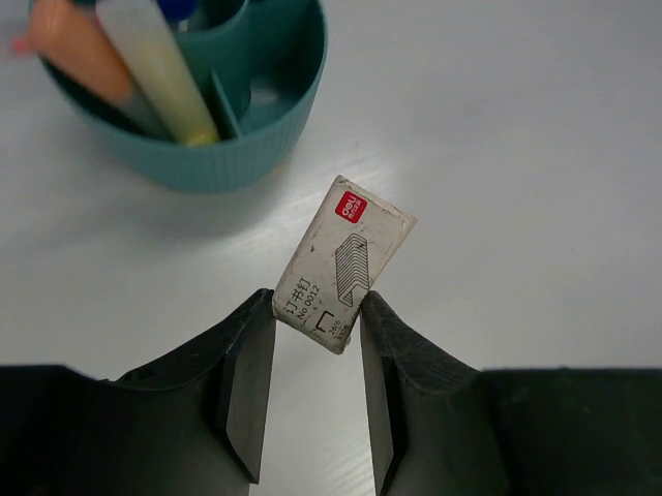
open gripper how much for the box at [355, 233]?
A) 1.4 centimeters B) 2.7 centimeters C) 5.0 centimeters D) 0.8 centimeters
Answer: B
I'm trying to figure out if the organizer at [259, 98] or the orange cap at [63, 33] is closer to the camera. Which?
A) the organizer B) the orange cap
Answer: B
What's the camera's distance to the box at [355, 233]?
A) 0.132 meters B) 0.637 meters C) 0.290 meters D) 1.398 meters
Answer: A
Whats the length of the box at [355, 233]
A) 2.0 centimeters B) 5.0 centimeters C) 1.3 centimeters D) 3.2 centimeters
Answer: B
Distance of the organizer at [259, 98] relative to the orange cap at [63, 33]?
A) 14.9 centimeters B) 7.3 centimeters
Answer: A
